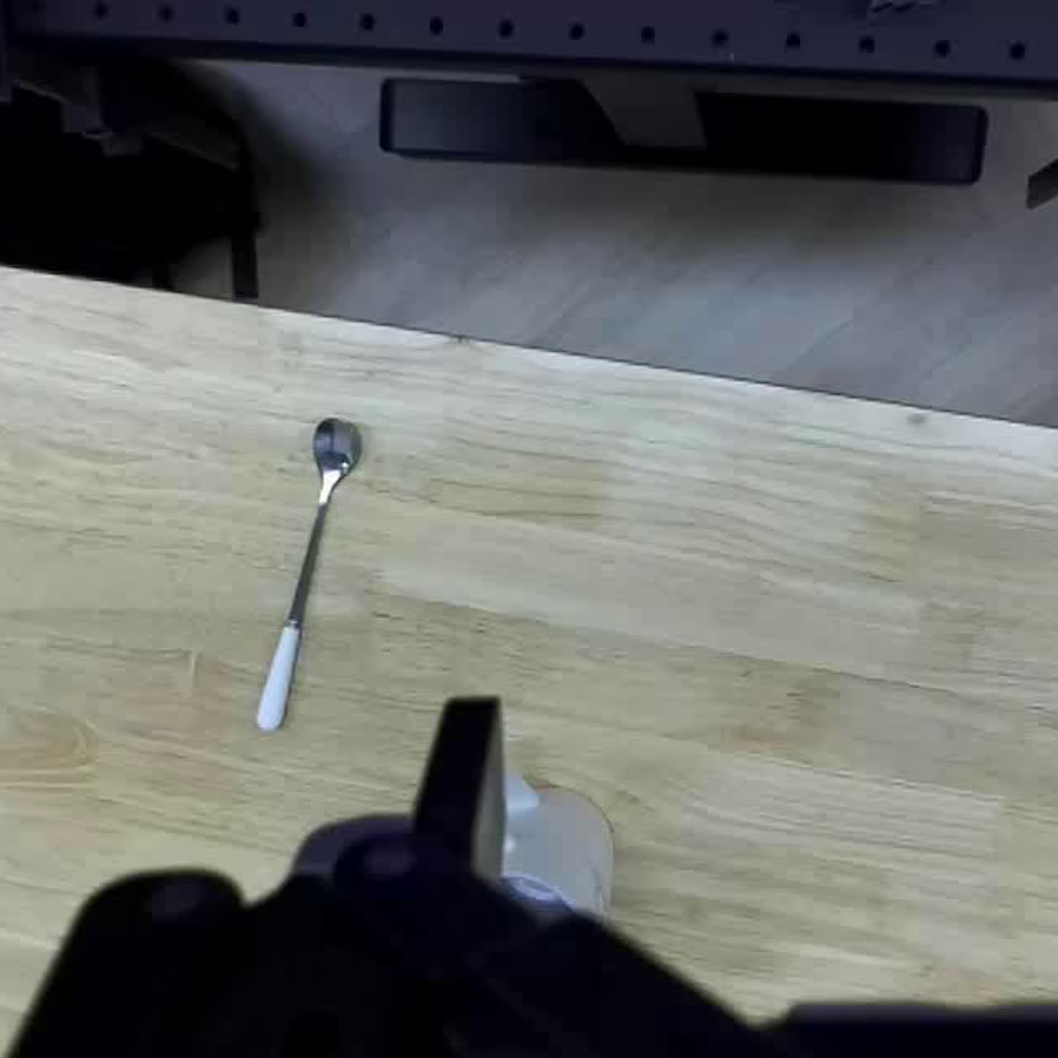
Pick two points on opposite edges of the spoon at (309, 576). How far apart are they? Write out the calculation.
Physical size ~ 17.0 cm
Opposite edges: (280, 724), (341, 421)
Apparent size = sqrt((341 - 280)**2 + (724 - 421)**2) = 309 px
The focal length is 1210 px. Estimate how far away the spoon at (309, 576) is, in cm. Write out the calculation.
Depth = focal length * physical size / apparent size = 1210 * 17.0 / 309 = 66.6 cm
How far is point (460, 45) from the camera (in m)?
0.515
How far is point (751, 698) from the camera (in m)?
0.635
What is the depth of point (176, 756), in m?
0.682
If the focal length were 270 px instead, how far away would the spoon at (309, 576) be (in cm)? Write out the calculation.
Depth = focal length * physical size / apparent size = 270 * 17.0 / 309 = 14.9 cm
